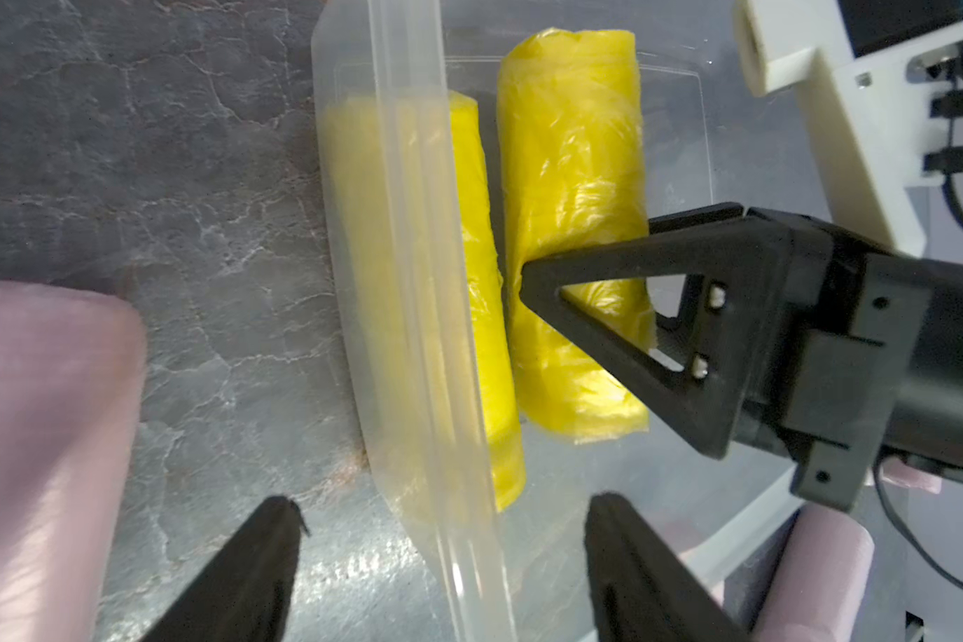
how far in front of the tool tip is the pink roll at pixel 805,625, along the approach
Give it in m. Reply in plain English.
To be level with the pink roll at pixel 805,625, the gripper must still advance 0.118 meters.
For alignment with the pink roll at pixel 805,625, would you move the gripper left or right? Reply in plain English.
To line up with the pink roll at pixel 805,625, the gripper must shift right.
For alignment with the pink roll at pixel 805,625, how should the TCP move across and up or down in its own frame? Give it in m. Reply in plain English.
The alignment correction needed for the pink roll at pixel 805,625 in gripper coordinates is 0.256 meters to the right and 0.272 meters down.
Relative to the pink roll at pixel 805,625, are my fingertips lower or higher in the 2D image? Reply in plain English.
The fingertips are higher in the 2D image.
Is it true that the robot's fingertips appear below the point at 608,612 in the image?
No.
